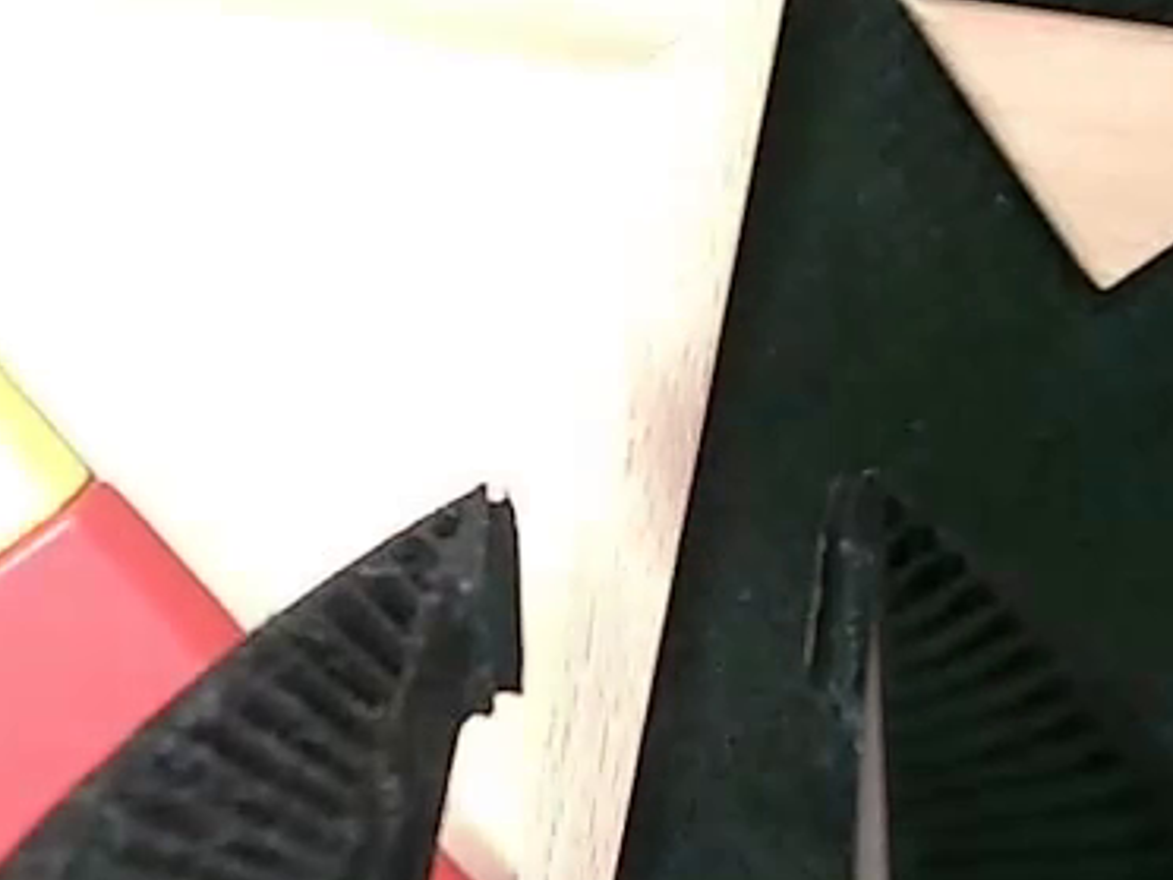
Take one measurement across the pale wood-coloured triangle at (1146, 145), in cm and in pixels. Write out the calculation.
True size ≈ 2.3 cm
Endpoints: (1128, 276), (1163, 26)
Size in the image = √((1163 - 1128)² + (276 - 26)²) = 252 px
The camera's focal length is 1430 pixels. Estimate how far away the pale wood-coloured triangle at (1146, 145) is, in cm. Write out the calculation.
Depth = focal length · true size / size in the image = 1430 · 2.3 / 252 = 13.1 cm
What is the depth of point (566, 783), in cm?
15.6
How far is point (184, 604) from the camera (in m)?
0.149
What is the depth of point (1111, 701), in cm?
10.0
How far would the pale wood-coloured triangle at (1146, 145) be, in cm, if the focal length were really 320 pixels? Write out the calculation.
Depth = focal length · true size / size in the image = 320 · 2.3 / 252 = 2.9 cm
